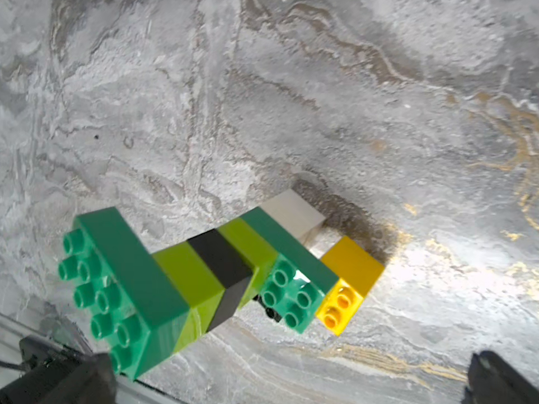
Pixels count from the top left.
1. If the gripper moves right, does it get farther from the yellow brick seen at <348, 260>? (yes/no)
No.
2. Is the black lego brick seen at <221, 258> sitting left or right of the yellow brick seen at <348, 260> in the photo?
Left.
